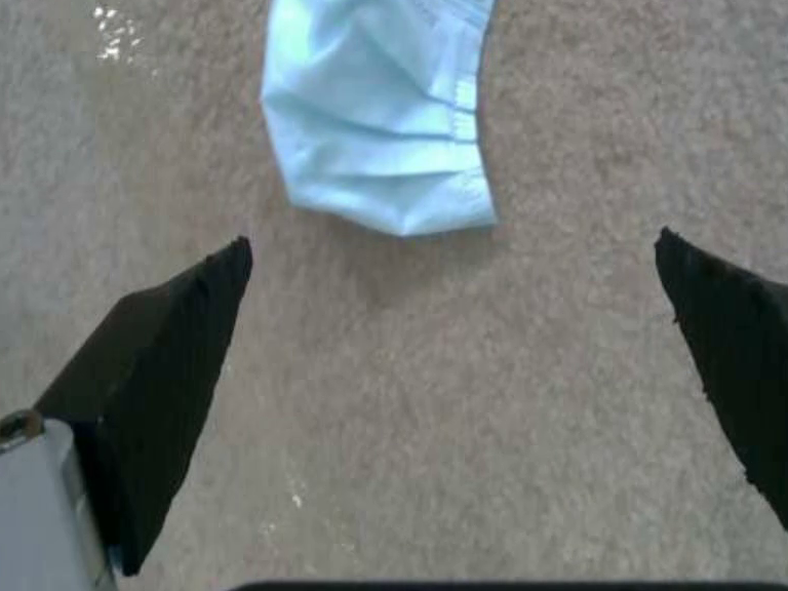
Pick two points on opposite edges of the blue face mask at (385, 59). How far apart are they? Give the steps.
Actual size ≈ 7.8 cm
Opposite edges: (265, 55), (480, 63)
Size in the image = √((480 - 265)² + (63 - 55)²) = 215 px
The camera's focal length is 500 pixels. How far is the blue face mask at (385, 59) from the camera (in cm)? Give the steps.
Depth = focal length × actual size / size in the image = 500 × 7.8 / 215 = 18.1 cm
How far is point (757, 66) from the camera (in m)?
0.167
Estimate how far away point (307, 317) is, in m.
0.214
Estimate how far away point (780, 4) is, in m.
0.165
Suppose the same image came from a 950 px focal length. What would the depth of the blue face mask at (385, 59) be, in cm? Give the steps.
Depth = focal length × actual size / size in the image = 950 × 7.8 / 215 = 34.5 cm
